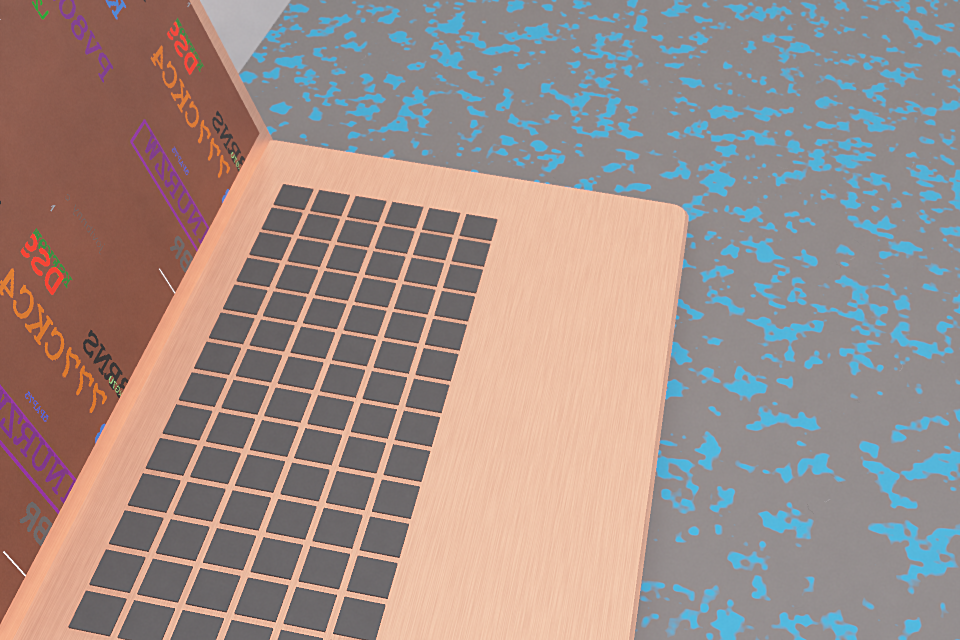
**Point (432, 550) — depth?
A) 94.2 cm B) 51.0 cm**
B

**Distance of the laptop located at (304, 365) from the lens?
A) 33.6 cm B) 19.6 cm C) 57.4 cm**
C

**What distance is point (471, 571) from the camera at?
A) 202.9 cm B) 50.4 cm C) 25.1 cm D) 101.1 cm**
B

